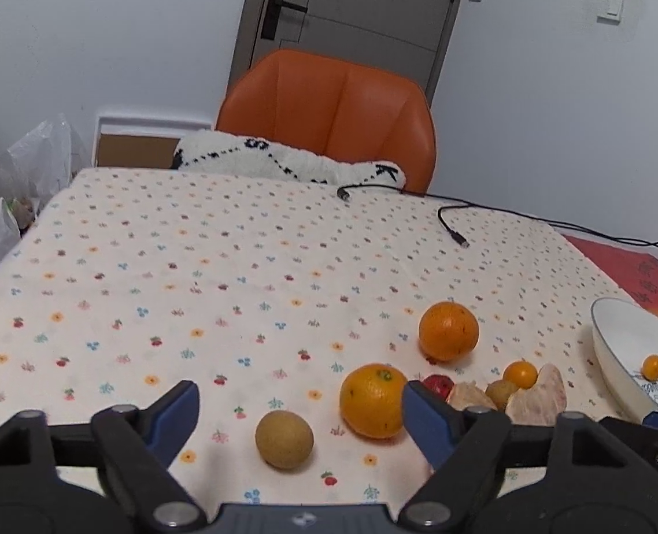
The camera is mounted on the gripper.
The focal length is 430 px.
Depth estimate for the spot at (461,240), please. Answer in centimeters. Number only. 49.2
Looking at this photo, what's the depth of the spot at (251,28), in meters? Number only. 1.440
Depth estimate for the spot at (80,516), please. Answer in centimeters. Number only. 5.0
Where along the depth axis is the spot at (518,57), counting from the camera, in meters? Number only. 1.309
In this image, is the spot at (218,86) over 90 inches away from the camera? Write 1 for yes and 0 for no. 0
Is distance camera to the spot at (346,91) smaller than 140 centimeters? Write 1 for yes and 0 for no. 1
